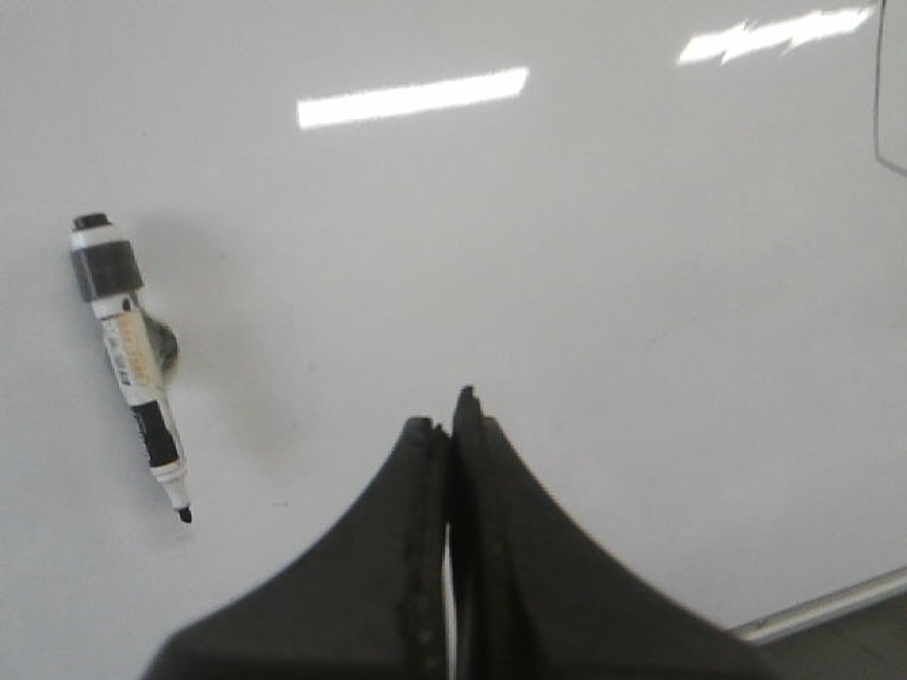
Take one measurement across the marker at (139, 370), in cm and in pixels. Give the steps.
Actual span: about 14.0 cm
Edge pixels: (88, 215), (190, 522)
Span in the image = sqrt((190 - 88)^2 + (522 - 215)^2) = 324 px
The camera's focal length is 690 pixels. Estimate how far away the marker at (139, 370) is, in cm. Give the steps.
Distance from the camera = focal length * actual span / span in the image = 690 * 14.0 / 324 = 29.8 cm
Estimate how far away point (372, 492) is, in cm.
9.5
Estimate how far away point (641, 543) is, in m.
0.407
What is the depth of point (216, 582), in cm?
34.9
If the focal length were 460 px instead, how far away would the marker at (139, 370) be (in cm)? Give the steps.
Distance from the camera = focal length * actual span / span in the image = 460 * 14.0 / 324 = 19.9 cm
